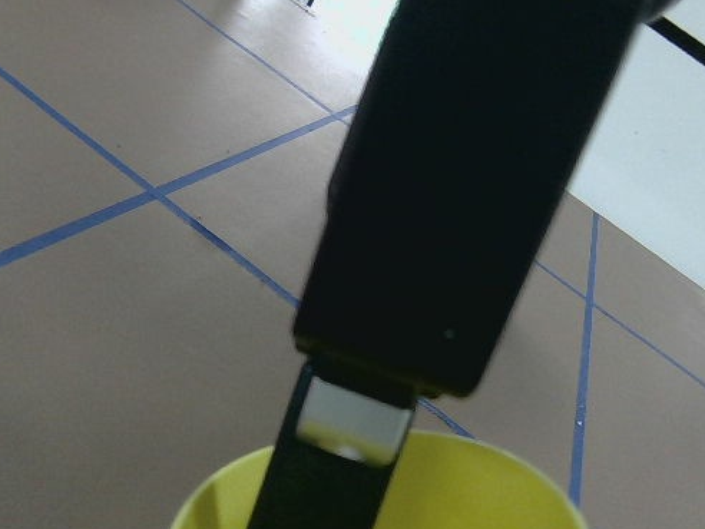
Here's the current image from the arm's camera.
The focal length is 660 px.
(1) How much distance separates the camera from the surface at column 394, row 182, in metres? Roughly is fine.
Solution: ~0.09 m
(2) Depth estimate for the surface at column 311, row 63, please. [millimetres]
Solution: ~972 mm
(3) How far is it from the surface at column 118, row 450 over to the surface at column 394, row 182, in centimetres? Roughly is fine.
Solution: ~30 cm
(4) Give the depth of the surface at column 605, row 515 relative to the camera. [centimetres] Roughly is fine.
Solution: ~52 cm
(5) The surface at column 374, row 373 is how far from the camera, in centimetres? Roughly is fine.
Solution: ~10 cm
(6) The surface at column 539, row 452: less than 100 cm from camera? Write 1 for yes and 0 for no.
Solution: 1
